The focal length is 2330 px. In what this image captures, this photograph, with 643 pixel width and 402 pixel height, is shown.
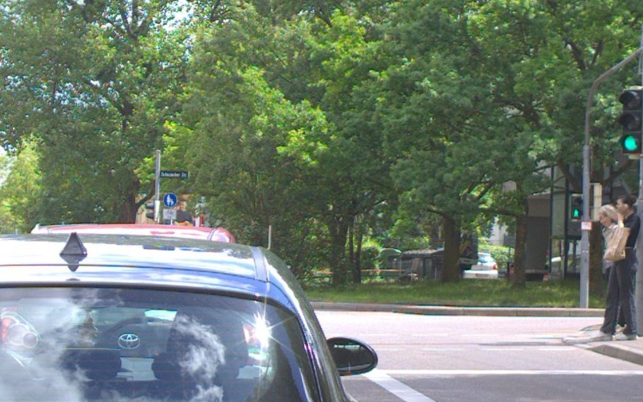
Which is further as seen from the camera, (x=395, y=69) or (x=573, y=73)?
(x=395, y=69)

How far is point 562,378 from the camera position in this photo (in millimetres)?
22667

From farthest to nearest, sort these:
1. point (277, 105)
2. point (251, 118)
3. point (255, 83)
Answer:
point (255, 83) → point (251, 118) → point (277, 105)

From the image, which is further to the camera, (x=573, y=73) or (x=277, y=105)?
(x=277, y=105)

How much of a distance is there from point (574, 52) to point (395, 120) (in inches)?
294

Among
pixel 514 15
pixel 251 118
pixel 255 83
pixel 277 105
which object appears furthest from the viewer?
pixel 255 83

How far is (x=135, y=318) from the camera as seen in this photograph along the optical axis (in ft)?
18.0

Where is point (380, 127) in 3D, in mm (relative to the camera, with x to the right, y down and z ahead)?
(1640, -2010, 64304)

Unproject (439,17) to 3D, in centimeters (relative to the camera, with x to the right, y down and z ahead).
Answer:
(300, -466, 5987)

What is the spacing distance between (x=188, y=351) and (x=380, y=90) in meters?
57.6

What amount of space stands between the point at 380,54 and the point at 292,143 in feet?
11.8

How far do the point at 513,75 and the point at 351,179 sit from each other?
34.2ft

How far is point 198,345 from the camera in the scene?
6757mm

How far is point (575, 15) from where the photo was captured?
198 ft

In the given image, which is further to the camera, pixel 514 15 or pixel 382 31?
pixel 382 31

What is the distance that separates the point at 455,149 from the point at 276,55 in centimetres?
906

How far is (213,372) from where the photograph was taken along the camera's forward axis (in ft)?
18.8

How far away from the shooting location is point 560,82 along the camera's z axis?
60787mm

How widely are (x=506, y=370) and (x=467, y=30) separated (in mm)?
35433

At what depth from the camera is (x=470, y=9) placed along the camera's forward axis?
196 ft

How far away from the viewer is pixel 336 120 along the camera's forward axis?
63888 millimetres

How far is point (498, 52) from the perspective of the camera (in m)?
60.6

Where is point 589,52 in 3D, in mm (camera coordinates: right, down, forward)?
(6505, -3581, 57085)
